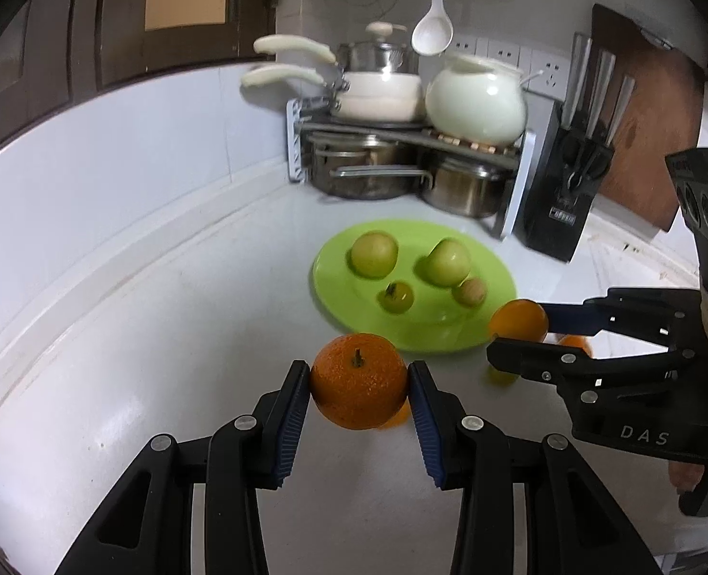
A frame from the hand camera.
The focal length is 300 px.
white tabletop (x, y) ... (171, 375)
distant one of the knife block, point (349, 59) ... point (349, 59)
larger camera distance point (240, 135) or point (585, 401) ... point (240, 135)
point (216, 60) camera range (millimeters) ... 344
